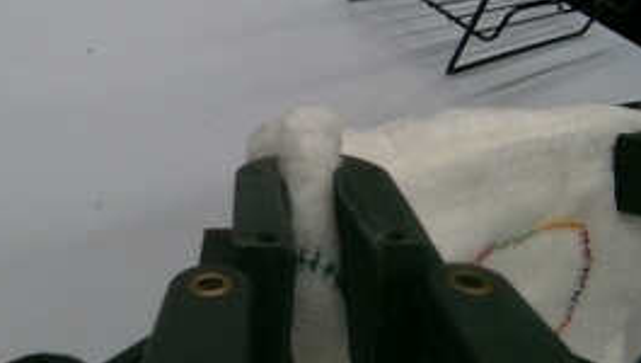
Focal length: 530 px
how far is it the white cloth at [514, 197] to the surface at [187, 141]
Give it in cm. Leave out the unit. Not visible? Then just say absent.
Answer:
16.5
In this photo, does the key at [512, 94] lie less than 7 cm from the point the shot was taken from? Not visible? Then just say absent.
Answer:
absent
